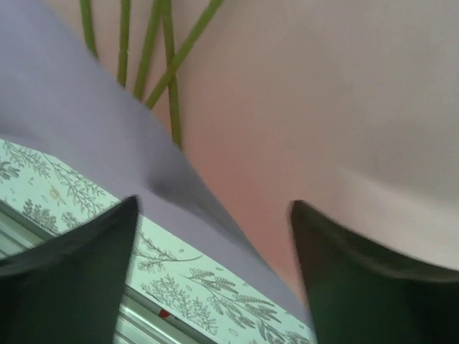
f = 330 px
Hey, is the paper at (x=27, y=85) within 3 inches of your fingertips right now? no
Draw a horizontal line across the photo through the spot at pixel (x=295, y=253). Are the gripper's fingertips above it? yes
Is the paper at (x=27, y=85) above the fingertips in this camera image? yes
